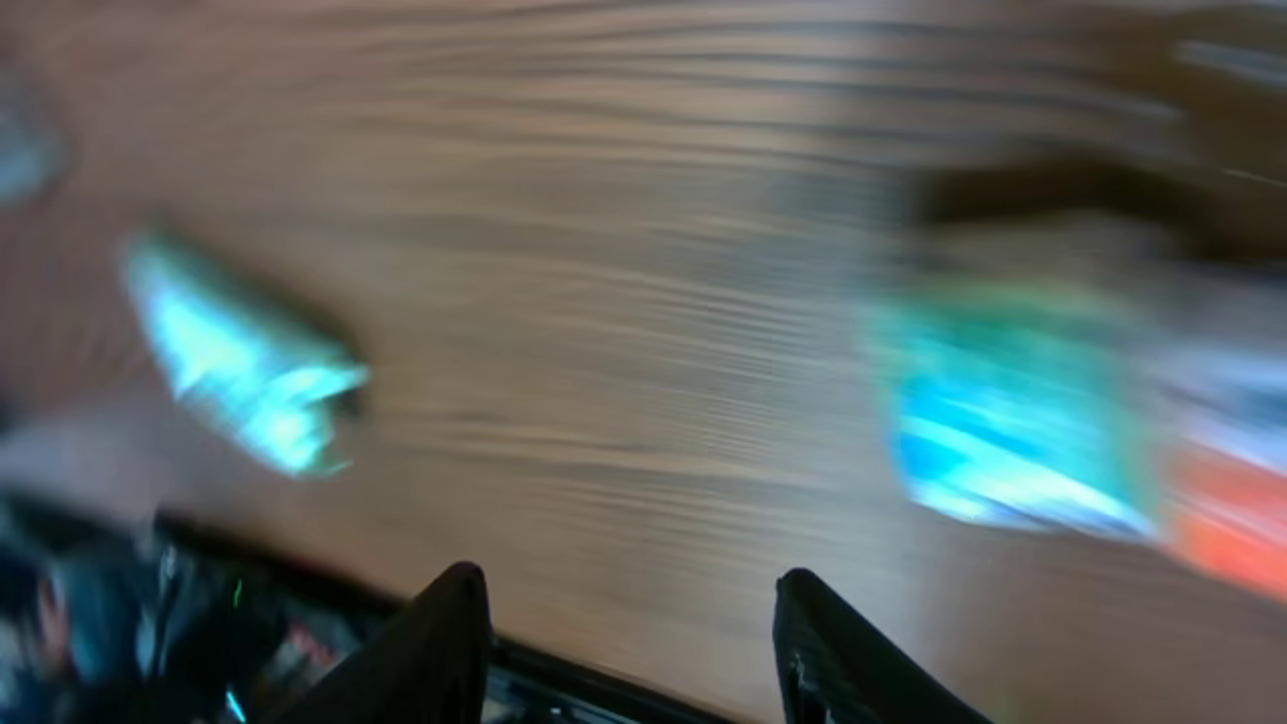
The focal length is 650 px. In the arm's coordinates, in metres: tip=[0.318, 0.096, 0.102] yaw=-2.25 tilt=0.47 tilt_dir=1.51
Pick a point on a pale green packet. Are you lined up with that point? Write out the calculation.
Pale green packet: at (256, 373)
Where the gripper would land: (796, 246)
Offset right in the image: about -0.217 m
Offset up in the image: about -0.098 m
Image right, in the arm's axes = (cos(yaw), sin(yaw)) = (cos(-2.25), sin(-2.25)) = (-0.628, -0.778)
Image up, in the arm's axes = (-sin(yaw), cos(yaw)) = (0.778, -0.628)
Move = offset right * image right + offset up * image up = -0.217 * (-0.628, -0.778) + (-0.098) * (0.778, -0.628) = (0.060, 0.230) m
New position = tip + move = (0.318, 0.096) + (0.060, 0.230) = (0.378, 0.326) m
Length of the move = sqrt(0.060^2 + 0.230^2) = 0.238 m
Lined up (within 0.02 m)? 0.238 >= 0.02, so no
